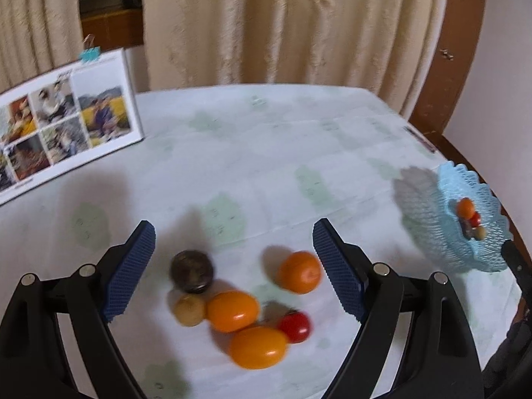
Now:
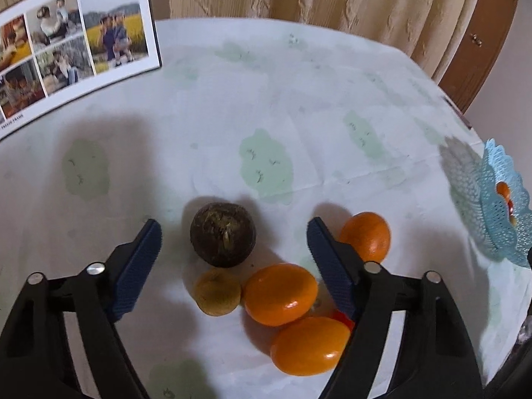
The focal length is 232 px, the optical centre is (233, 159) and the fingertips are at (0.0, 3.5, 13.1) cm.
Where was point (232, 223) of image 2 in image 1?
[198, 263]
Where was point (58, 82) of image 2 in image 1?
[61, 154]
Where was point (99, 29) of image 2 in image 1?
[91, 111]
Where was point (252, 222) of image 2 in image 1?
[213, 263]
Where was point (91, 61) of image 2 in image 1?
[87, 137]
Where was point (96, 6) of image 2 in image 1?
[87, 90]
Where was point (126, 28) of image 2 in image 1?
[112, 109]
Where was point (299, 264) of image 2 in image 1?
[249, 291]
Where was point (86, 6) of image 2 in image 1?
[79, 90]
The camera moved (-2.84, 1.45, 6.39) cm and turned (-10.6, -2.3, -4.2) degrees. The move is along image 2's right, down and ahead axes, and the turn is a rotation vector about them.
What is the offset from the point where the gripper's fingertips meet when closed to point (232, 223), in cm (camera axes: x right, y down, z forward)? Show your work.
Match in image 1: (198, 263)
Lens distortion: too large to triangulate
Depth by eye: about 13.1 cm
Right of the camera = (x - centre x) * depth / focal length = (232 - 233) * 13.1 / 232 = -0.1 cm
Down from the camera = (y - centre y) * depth / focal length = (223 - 159) * 13.1 / 232 = 3.6 cm
Offset = (right, down, depth) - fingertips = (-0.1, 3.6, 13.1) - (0.0, 3.5, 13.1) = (-0.1, 0.1, 0.0) cm
Between the fingers? yes
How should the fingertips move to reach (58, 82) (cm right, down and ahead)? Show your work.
Match in image 1: (61, 154)
Lens distortion: too large to triangulate
Depth by eye: about 19.7 cm
Right of the camera: about -20.0 cm
Down from the camera: about -8.8 cm
Offset = (right, down, depth) - fingertips = (-20.0, -8.8, 19.7) - (0.0, 3.5, 13.1) = (-20.0, -12.3, 6.6) cm
Between the fingers? no
